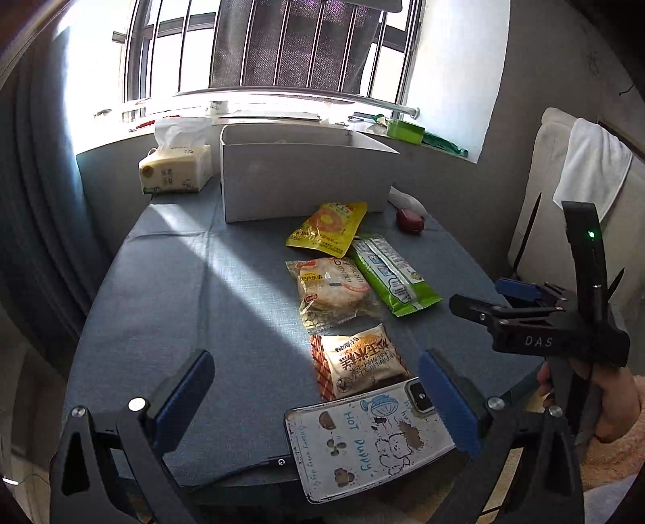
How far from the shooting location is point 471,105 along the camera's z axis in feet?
1.858

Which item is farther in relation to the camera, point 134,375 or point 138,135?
point 138,135

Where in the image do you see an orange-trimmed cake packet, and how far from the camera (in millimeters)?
[357, 361], 192 millimeters

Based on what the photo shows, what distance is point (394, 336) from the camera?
0.239 m

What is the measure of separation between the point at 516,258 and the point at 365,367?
892 mm

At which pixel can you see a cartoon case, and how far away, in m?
[367, 437], 0.151 m

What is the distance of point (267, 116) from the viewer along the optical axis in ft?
1.797

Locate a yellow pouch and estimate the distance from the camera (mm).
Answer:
(329, 229), 314 mm

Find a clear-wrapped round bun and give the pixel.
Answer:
[333, 292]

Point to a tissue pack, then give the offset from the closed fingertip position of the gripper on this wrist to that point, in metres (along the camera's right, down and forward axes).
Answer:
[175, 169], offset (-0.266, -0.240, 0.247)

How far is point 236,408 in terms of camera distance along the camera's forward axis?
0.164 meters

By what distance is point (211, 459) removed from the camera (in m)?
0.130

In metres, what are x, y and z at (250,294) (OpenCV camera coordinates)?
(-0.070, 0.016, 0.253)

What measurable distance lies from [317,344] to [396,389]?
78mm

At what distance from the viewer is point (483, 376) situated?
20.8 cm

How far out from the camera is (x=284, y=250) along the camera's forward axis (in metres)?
0.316

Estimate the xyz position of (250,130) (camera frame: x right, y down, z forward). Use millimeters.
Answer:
(-137, -303, 428)

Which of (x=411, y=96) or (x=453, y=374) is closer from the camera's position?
(x=453, y=374)

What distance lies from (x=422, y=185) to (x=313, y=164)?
46.2 cm

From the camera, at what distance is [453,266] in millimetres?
350

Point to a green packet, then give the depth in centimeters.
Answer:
(393, 274), 28.5 centimeters

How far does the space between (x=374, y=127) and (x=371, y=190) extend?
40.2cm

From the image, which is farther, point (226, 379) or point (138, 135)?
point (138, 135)
